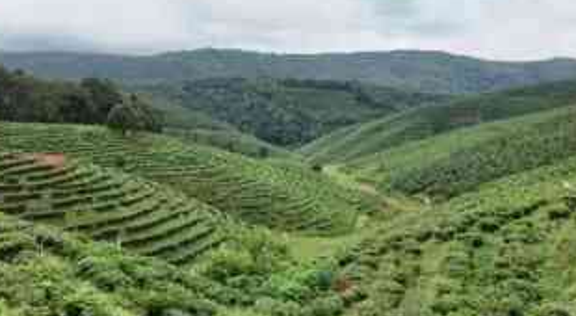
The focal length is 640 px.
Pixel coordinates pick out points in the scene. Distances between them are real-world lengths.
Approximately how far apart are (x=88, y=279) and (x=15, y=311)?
5095 mm

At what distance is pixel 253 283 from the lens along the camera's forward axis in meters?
24.8

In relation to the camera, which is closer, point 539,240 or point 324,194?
point 539,240

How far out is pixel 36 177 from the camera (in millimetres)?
39091

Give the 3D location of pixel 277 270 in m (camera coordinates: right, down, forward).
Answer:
(-0.46, 4.92, 28.13)

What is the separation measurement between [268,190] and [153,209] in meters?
23.9

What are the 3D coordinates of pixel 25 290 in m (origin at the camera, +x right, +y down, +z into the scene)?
(-7.02, 3.55, 17.07)

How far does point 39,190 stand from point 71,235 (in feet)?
33.0

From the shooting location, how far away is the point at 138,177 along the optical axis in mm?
51784

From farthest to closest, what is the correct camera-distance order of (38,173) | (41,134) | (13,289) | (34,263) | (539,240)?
(41,134)
(38,173)
(539,240)
(34,263)
(13,289)

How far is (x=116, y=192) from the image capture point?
135 feet

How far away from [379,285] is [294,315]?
364cm

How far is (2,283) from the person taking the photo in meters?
17.3

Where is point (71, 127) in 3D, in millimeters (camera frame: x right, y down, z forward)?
(-23901, -3370, 70623)

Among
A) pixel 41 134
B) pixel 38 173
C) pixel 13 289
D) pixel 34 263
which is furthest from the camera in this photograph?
pixel 41 134

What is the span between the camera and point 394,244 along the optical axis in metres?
28.6

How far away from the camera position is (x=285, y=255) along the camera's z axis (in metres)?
32.0

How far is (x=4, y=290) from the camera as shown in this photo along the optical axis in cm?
1676

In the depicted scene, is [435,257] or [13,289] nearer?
[13,289]

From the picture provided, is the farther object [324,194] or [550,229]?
[324,194]

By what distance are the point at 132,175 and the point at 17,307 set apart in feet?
120

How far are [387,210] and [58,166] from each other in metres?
38.4

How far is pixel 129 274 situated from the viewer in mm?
21762
